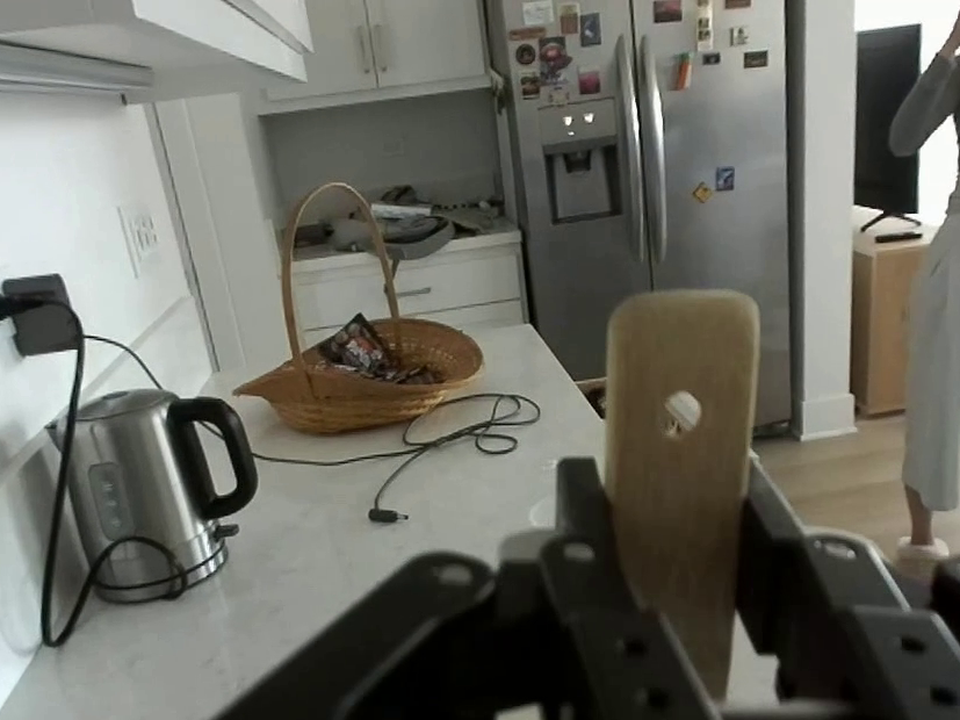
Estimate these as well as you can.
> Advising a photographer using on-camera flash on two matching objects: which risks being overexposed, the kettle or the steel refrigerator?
The kettle.
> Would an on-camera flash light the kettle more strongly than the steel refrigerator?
Yes.
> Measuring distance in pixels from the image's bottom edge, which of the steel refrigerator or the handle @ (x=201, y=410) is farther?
The steel refrigerator.
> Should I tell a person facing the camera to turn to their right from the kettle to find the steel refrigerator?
No.
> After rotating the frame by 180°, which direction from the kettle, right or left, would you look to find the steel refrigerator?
Left.
